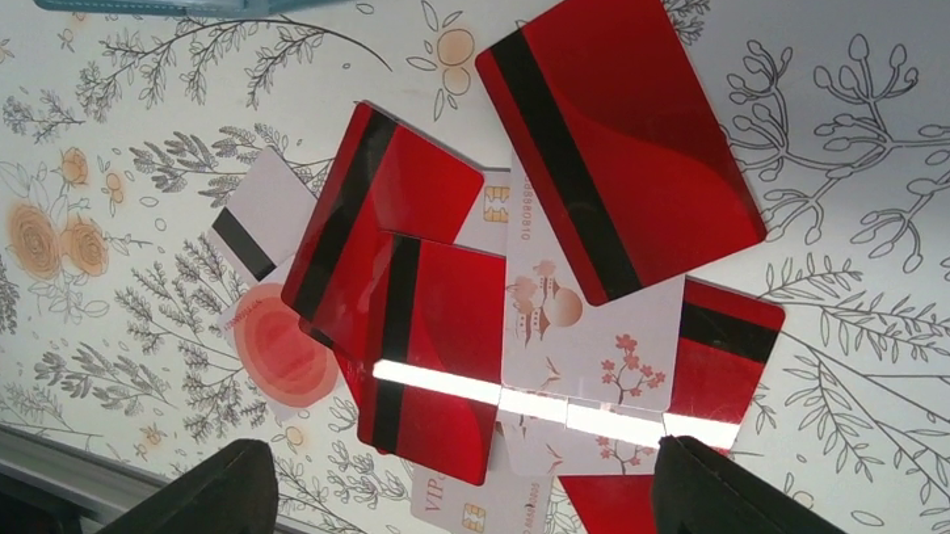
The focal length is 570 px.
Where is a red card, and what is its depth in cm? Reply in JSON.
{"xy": [597, 96], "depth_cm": 16.3}
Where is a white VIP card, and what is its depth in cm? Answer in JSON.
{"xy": [492, 513], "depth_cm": 21.4}
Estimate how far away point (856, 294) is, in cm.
15.0
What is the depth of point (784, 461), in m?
0.17
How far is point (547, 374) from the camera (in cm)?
18.6
